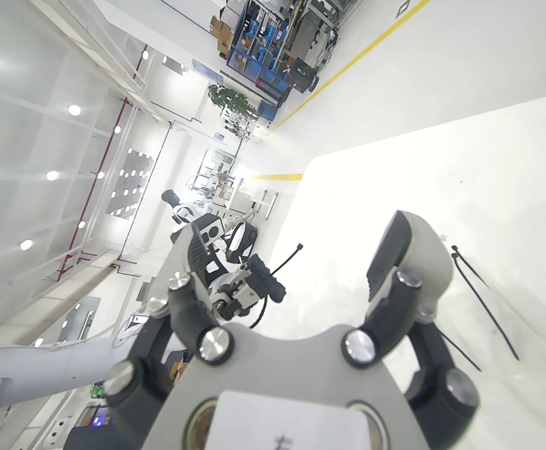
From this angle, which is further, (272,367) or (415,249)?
(415,249)

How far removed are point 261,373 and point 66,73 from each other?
6.614 metres

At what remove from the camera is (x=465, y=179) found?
0.824ft

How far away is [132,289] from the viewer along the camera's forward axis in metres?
5.198

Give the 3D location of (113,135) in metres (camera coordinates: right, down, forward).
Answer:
(-4.904, -2.102, 5.308)

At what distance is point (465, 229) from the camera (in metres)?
0.232

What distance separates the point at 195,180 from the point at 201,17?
3.743 metres

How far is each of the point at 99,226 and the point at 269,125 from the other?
5.640 metres

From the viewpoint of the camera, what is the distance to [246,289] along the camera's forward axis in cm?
26.0

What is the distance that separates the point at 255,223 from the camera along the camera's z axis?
3.506 metres

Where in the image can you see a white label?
(274, 422)

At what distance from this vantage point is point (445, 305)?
0.730ft

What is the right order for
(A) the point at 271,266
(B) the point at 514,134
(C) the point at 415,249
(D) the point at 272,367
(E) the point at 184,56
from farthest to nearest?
1. (E) the point at 184,56
2. (A) the point at 271,266
3. (B) the point at 514,134
4. (C) the point at 415,249
5. (D) the point at 272,367

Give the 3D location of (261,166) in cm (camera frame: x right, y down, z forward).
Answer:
(-66.1, -104.4, 455.0)

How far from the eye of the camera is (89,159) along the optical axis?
4.962 meters

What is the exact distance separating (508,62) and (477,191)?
116.3 cm

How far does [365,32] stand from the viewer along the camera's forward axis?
2.244m

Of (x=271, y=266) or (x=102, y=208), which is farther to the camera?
(x=102, y=208)
